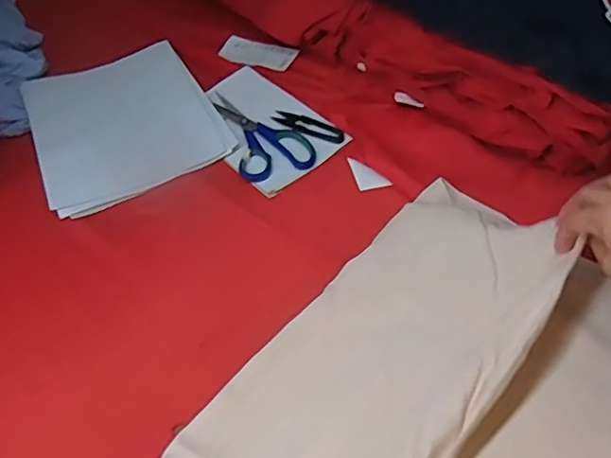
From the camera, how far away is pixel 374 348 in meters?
0.490

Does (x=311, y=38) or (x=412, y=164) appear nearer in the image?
(x=412, y=164)

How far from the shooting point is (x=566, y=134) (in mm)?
576

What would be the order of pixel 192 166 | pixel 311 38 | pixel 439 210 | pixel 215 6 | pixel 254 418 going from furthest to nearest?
pixel 215 6 > pixel 311 38 > pixel 192 166 > pixel 439 210 > pixel 254 418

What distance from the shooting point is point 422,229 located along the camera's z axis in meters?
0.546

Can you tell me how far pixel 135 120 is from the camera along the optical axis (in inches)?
27.13

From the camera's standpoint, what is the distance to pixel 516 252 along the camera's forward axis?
1.646 feet

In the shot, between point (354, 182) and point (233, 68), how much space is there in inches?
10.76

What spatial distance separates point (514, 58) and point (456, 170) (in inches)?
5.19

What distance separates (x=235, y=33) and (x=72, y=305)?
0.461m

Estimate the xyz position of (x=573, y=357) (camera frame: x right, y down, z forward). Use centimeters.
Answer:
(23.0, 11.0, 48.6)

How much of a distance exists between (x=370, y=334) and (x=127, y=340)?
0.769ft

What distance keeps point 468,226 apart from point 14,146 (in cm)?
54.9

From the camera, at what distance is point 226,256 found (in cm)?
58.1

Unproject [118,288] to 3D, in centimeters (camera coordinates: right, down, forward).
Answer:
(-18.9, 6.0, 57.2)

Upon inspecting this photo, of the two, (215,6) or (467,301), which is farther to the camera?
(215,6)

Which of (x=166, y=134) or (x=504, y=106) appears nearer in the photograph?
(x=504, y=106)

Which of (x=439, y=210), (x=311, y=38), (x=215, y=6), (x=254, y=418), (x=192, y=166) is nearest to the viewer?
(x=254, y=418)

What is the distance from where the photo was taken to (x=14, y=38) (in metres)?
0.770

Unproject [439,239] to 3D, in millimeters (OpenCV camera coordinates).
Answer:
(126, 10, 534)

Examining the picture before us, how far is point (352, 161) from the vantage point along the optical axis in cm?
64.8

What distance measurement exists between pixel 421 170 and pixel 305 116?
0.157 metres

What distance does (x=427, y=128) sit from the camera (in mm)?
664
